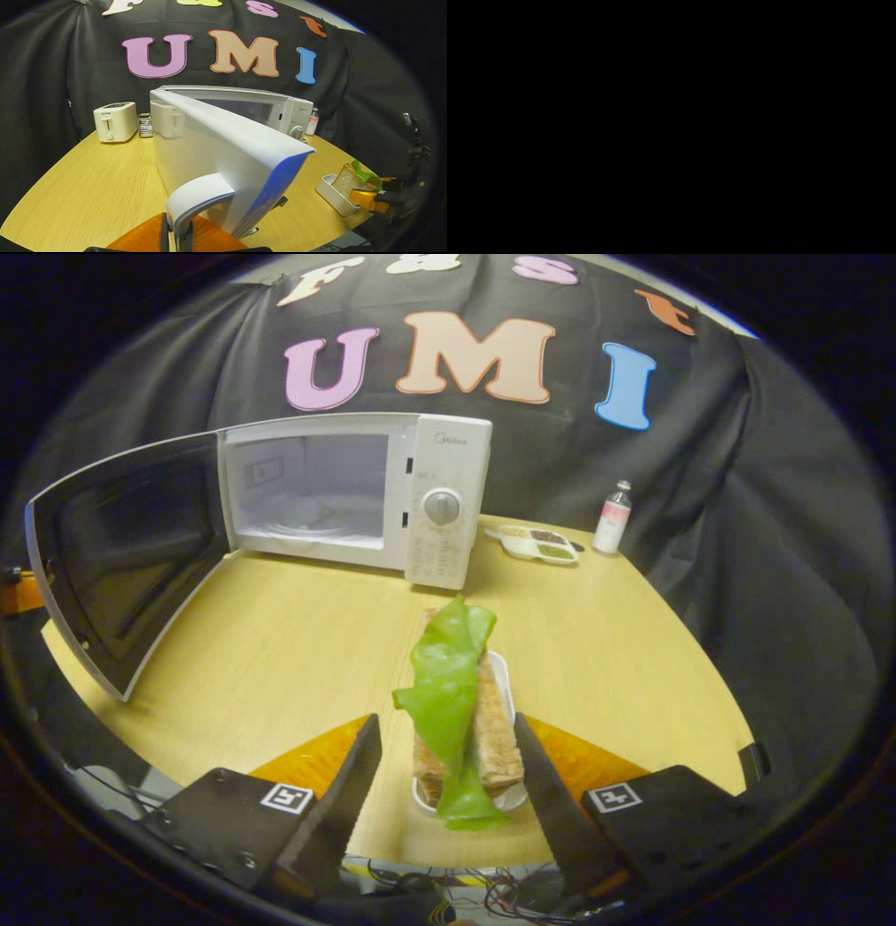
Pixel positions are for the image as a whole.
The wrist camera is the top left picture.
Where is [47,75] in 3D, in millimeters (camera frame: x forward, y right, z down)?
(412, -708, -314)

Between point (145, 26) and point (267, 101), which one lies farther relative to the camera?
point (145, 26)

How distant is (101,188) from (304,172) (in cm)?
54.9

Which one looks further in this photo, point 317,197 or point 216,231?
point 317,197

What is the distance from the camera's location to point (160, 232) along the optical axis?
88 mm

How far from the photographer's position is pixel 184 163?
7.26 inches

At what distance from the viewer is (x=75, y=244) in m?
0.122

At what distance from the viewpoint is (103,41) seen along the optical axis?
554mm

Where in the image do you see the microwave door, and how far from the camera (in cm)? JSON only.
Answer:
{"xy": [231, 154], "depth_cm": 10.7}

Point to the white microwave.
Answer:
(263, 109)

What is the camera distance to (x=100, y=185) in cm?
28.3

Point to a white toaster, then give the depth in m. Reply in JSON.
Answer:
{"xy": [115, 121], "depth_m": 0.488}

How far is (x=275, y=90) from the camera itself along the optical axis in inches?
34.43

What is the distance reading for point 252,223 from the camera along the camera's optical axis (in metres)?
0.112

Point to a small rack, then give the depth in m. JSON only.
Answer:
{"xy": [145, 124], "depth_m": 0.597}

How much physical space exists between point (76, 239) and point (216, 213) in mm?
246

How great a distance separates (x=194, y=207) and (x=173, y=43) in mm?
767

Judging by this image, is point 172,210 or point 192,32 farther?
point 192,32

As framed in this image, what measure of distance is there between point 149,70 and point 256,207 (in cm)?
75.6

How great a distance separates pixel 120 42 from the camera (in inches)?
23.11

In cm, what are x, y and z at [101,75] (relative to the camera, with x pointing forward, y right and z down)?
(61.1, -52.9, -29.9)
